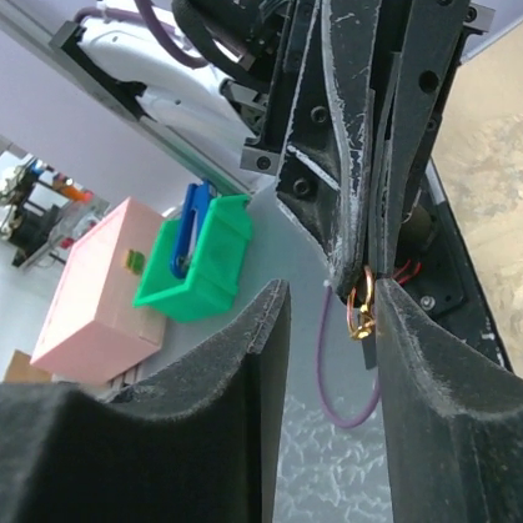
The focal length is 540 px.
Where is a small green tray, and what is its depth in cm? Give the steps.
Position in the image: (196, 297)
Edges: (176, 321), (220, 197)
Size in pixels = √((220 − 176)² + (321 − 197)²) = 132 px
Real size ≈ 18.0 cm
Depth = focal length × real size ÷ size in pixels = 540 × 18.0 ÷ 132 = 73.6 cm
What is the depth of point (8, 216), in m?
1.531
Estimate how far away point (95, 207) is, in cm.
130.8
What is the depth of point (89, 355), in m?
0.753
